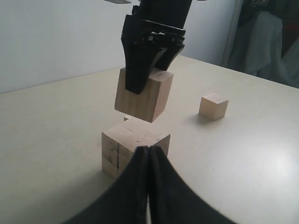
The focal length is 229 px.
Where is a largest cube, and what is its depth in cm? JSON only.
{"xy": [132, 139], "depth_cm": 35.6}
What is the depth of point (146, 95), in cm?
29.1
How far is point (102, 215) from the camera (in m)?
0.061
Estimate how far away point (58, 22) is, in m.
0.675
